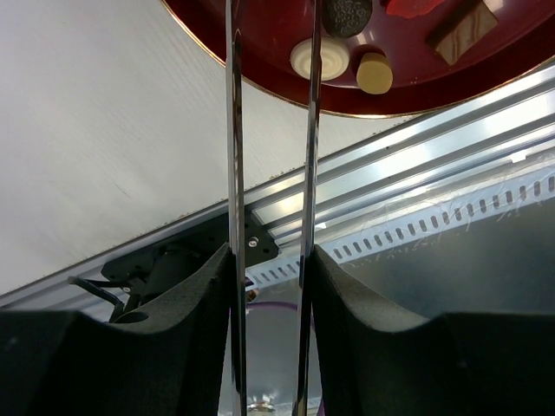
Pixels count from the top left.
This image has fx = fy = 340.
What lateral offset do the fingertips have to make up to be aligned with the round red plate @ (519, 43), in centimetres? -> It comes to 15.7 cm to the right.
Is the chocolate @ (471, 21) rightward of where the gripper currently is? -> yep
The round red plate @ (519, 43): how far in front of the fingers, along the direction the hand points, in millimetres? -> Roughly 134 mm.
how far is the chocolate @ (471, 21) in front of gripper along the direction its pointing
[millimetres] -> About 128 mm along the axis.
